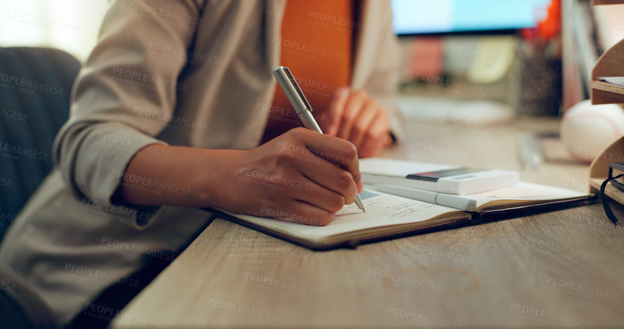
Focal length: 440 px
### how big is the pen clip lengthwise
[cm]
4.0 cm

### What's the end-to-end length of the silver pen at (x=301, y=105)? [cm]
13.3 cm

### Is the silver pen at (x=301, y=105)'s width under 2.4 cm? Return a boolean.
true

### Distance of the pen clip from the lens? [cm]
35.1 cm

